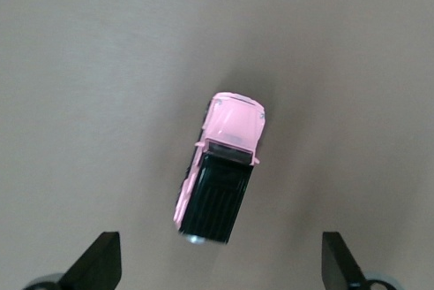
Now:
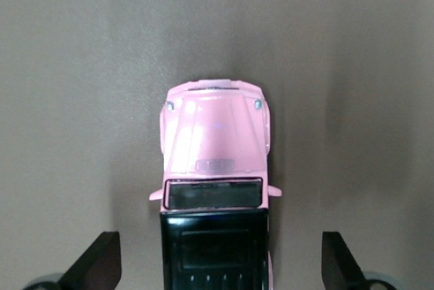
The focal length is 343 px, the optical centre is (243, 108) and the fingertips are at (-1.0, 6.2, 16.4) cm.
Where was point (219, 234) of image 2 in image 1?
[228, 170]
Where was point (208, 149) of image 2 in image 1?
[230, 130]
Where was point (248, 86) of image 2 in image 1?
[258, 105]
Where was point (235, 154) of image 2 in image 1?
[243, 136]
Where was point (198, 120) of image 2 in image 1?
[230, 114]
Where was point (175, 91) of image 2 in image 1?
[221, 94]
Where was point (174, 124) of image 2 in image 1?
[217, 111]
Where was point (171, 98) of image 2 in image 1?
[218, 97]
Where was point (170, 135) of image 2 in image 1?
[214, 116]
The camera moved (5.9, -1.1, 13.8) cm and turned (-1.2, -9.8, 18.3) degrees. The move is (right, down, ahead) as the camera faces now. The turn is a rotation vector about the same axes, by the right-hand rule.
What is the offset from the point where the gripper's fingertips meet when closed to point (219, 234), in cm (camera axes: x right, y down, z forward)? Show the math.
Match in image 1: (228, 170)
Lens distortion: small
With the camera's turn undone = (228, 170) rotated by (1.2, 9.8, -18.3) degrees = (305, 156)
Parallax in x = 305 − 219 = 86 px
Pixels from centre = 305 − 243 = 62 px
Depth = (focal length × move right − pixels from centre × move ahead) / parallax = (343 × 5.9 − 62 × 13.8) / 86 = (2023.7 − 855.6) / 86 = 1168.1 / 86 = 13.6 cm
Right of the camera = (x − centre x) × depth / focal length = (219 − 243) × 13.6 / 343 = -1.0 cm
Down from the camera = (y − centre y) × depth / focal length = (234 − 108) × 13.6 / 343 = 5.0 cm
Offset = (right, down, depth) − fingertips = (-1.0, 5.0, 13.6) − (-1.0, 6.2, 16.4) = (0.0, -1.2, -2.8) cm
Between the fingers? maybe
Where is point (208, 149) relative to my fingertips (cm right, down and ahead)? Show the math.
Match in image 1: (230, 130)
Lens distortion: small
With the camera's turn undone = (230, 130) rotated by (1.2, 9.8, -18.3) degrees = (294, 117)
Parallax in x = 294 − 208 = 86 px
Pixels from centre = 294 − 243 = 51 px
Depth = (focal length × move right − pixels from centre × move ahead) / parallax = (343 × 5.9 − 51 × 13.8) / 86 = (2023.7 − 703.8) / 86 = 1319.9 / 86 = 15.3 cm
Right of the camera = (x − centre x) × depth / focal length = (208 − 243) × 15.3 / 343 = -1.6 cm
Down from the camera = (y − centre y) × depth / focal length = (149 − 108) × 15.3 / 343 = 1.8 cm
Offset = (right, down, depth) − fingertips = (-1.6, 1.8, 15.3) − (-1.0, 6.2, 16.4) = (-0.6, -4.4, -1.1) cm
Between the fingers? no
